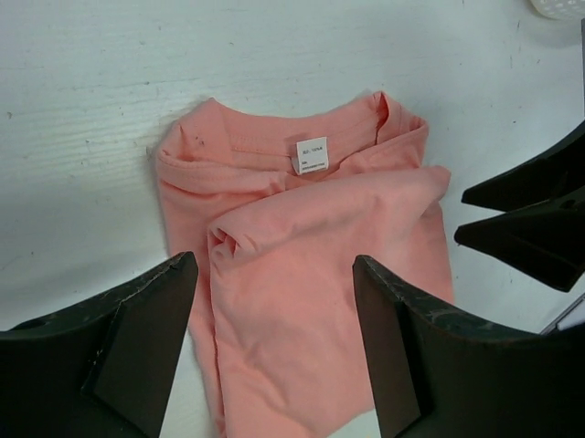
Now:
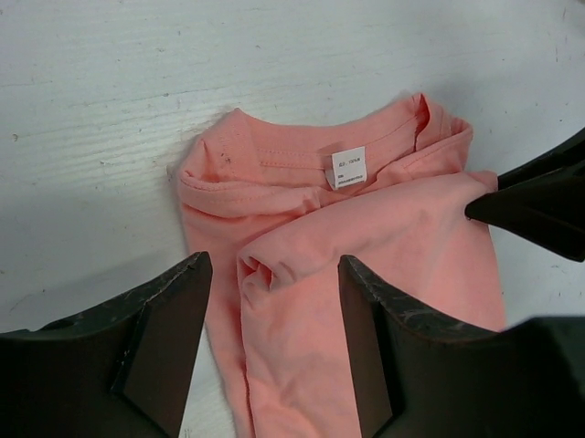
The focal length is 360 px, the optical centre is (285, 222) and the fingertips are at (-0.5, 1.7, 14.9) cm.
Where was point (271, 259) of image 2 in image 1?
[237, 232]
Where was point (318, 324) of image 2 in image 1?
[280, 293]
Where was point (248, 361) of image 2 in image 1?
[216, 325]
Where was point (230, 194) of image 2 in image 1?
[203, 173]
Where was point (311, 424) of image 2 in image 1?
[272, 384]
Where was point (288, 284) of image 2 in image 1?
[252, 253]
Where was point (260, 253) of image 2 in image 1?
[228, 226]
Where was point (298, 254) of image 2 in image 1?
[261, 228]
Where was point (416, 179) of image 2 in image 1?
[377, 170]
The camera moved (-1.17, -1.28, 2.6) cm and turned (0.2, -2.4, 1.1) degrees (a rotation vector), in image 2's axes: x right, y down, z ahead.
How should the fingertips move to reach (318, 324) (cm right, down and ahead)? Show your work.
Same point in image 1: (280, 293)
Lens distortion: small
Corrected for the turn = (280, 293) rotated by (-0.2, 2.4, -1.1) degrees = (296, 294)
Parallax in y = 294 − 324 = -30 px
Pixels from centre = 294 − 222 = 72 px
Depth = (focal length × move down − pixels from centre × move ahead) / parallax = (360 × (-1.28) − 72 × 2.6) / (-30) = (-460.8 − 187.2) / (-30) = -648 / (-30) = 21.6 cm
Right of the camera = (x − centre x) × depth / focal length = (318 − 285) × 21.6 / 360 = 2.0 cm
Down from the camera = (y − centre y) × depth / focal length = (324 − 222) × 21.6 / 360 = 6.1 cm
From the fingertips = (right, down, depth) − fingertips = (2.0, 6.1, 21.6) − (-0.5, 1.7, 14.9) = (2.5, 4.4, 6.7) cm
Between the fingers? no
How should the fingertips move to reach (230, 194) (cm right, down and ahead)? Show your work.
Same point in image 1: (203, 173)
Lens distortion: small
Corrected for the turn = (203, 173) rotated by (-0.2, 2.4, -1.1) degrees = (218, 176)
Parallax in y = 176 − 194 = -18 px
Pixels from centre = 176 − 222 = -46 px
Depth = (focal length × move down − pixels from centre × move ahead) / parallax = (360 × (-1.28) − (-46) × 2.6) / (-18) = (-460.8 − (-119.6)) / (-18) = -341.2 / (-18) = 19.0 cm
Right of the camera = (x − centre x) × depth / focal length = (230 − 285) × 19.0 / 360 = -2.9 cm
Down from the camera = (y − centre y) × depth / focal length = (194 − 222) × 19.0 / 360 = -1.5 cm
From the fingertips = (right, down, depth) − fingertips = (-2.9, -1.5, 19.0) − (-0.5, 1.7, 14.9) = (-2.4, -3.2, 4.1) cm
Between the fingers? no
